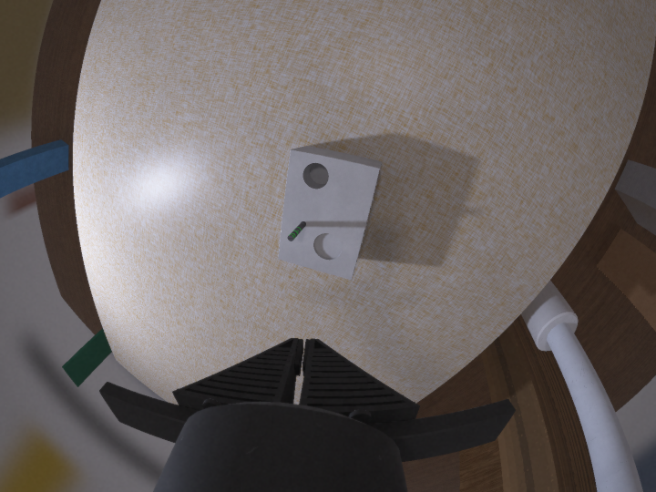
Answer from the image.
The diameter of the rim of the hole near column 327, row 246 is 3 centimeters.
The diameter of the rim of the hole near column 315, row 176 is 3 centimeters.
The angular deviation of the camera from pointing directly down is 29 deg.
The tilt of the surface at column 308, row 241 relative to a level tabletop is 1 deg.
